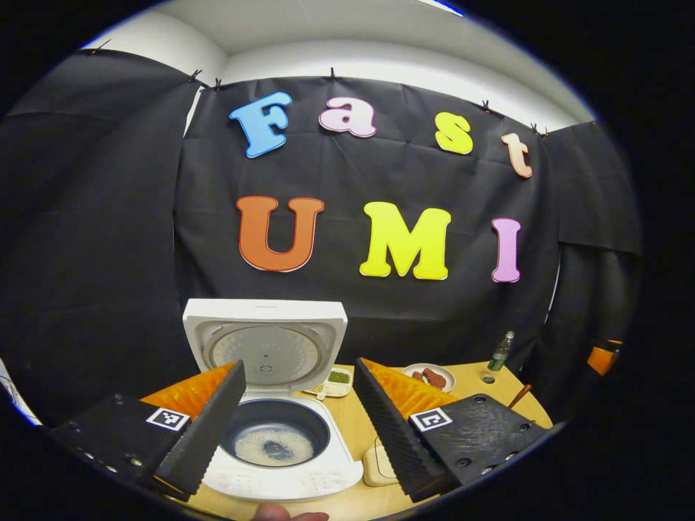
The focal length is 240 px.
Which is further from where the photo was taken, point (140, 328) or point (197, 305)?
point (140, 328)

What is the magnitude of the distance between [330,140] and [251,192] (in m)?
0.397

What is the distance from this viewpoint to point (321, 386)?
62.7cm

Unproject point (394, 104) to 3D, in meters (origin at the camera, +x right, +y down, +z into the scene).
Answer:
(0.247, -0.777, 0.791)

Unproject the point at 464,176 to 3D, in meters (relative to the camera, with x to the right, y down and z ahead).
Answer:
(0.505, -0.389, 0.823)

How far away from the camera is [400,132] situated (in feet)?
2.679

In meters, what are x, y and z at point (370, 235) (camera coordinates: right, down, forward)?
(0.087, -0.106, 0.863)

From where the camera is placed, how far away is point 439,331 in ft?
2.897

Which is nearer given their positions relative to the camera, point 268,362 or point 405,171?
point 268,362

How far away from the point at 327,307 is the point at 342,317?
0.089ft

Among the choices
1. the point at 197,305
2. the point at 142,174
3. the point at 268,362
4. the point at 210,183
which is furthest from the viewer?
the point at 210,183

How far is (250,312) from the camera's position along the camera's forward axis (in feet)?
0.930

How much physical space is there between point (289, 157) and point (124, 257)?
0.762 metres

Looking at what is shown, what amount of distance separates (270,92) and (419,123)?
680mm

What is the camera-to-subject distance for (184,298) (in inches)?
30.70

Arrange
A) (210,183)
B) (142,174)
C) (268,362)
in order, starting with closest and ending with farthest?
(268,362)
(142,174)
(210,183)

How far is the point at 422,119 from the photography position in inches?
31.47

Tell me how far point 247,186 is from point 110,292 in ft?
2.300

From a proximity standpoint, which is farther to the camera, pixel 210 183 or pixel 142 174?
pixel 210 183

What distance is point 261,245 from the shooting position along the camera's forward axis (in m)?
0.832

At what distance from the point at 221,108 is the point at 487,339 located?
174.1 centimetres

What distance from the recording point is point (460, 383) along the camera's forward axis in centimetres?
65.6

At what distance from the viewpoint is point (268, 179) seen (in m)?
0.817
